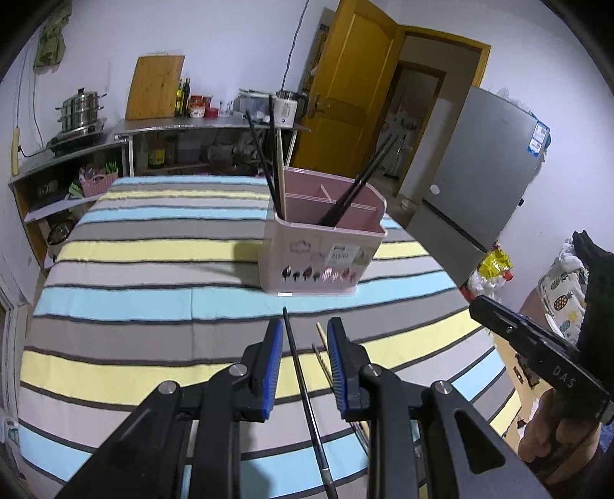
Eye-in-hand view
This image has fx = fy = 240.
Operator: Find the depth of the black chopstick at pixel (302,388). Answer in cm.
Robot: 22.3 centimeters
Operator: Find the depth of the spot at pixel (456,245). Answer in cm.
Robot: 107.3 centimeters
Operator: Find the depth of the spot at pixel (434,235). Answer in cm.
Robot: 116.5 centimeters
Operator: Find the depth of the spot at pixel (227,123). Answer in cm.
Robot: 110.1 centimeters
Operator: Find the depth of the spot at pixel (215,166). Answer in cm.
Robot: 138.9 centimeters
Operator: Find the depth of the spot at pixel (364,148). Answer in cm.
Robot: 197.5 centimeters
